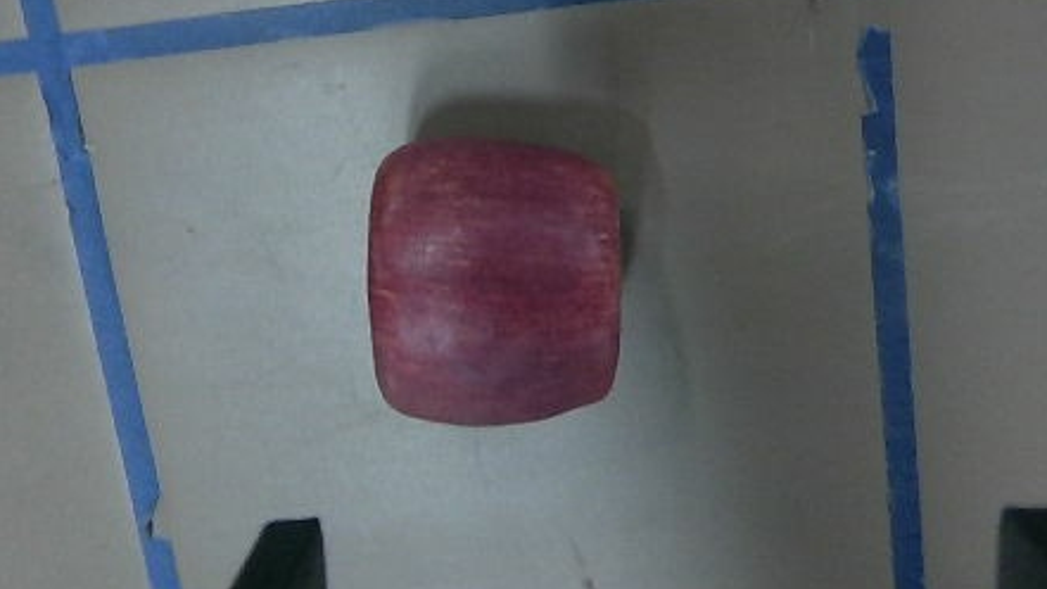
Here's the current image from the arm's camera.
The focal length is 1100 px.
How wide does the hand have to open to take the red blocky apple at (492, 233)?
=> I'd estimate 6.3 cm.
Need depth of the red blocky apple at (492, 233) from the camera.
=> 27.1 cm.
